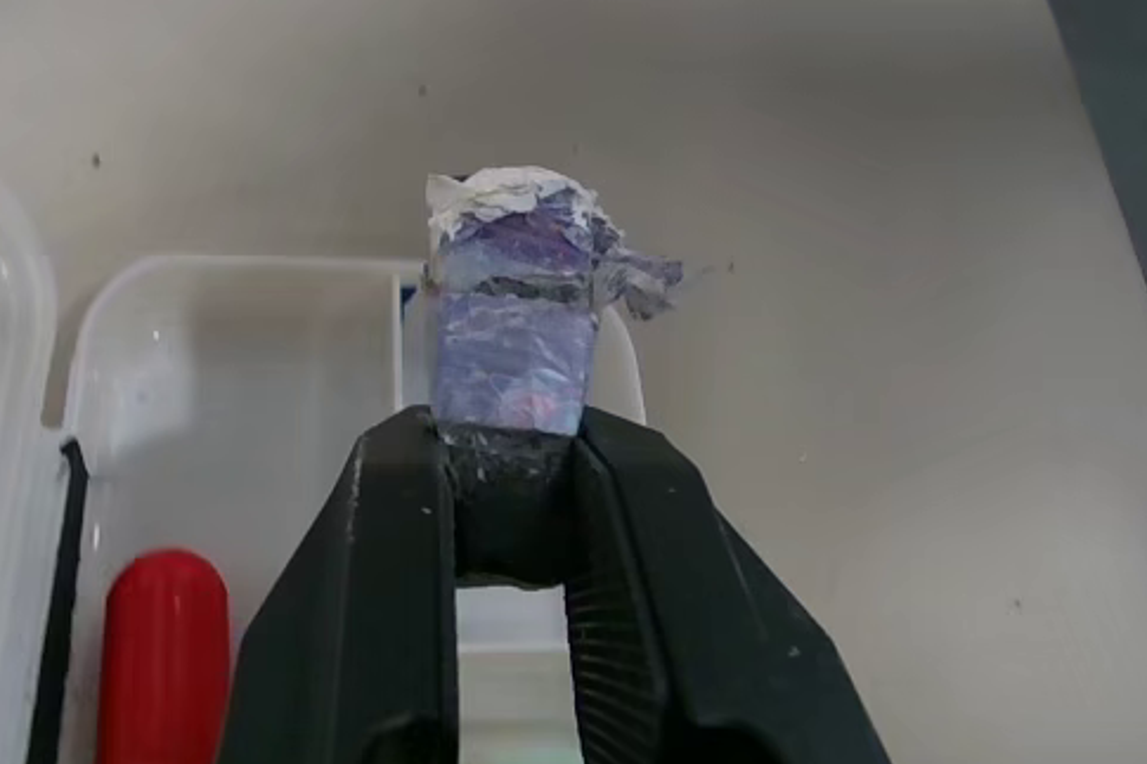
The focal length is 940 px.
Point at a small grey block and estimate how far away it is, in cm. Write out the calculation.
Position in the image: (507, 332)
Opposite edges: (554, 171), (554, 434)
Span in the image = 434 - 171 = 263 px
Actual span ≈ 2.8 cm
Depth = focal length · actual span / span in the image = 940 · 2.8 / 263 = 10.0 cm
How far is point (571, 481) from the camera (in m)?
0.088
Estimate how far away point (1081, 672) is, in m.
0.145
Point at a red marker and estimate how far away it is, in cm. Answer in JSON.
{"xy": [164, 668], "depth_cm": 12.8}
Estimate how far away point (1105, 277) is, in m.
0.184
